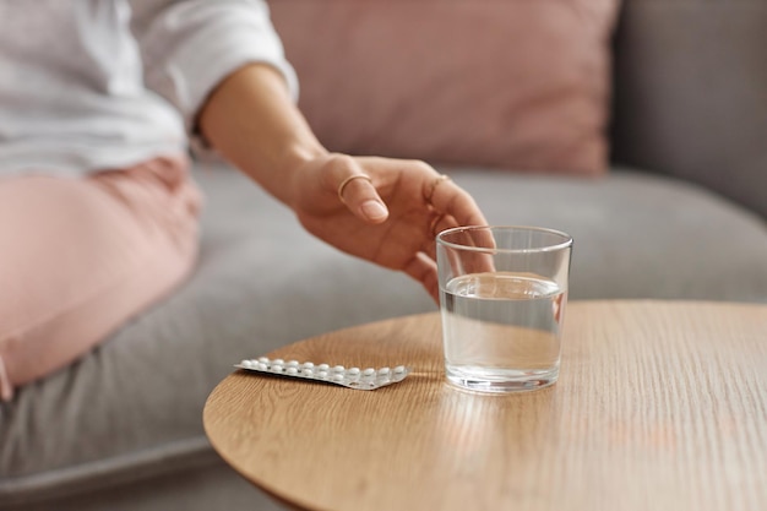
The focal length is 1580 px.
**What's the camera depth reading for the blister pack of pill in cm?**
97.1

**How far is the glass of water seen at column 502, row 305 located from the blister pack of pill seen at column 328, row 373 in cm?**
12.1

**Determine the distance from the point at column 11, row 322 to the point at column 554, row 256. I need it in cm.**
50.4

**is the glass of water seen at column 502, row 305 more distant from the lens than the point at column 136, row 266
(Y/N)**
N

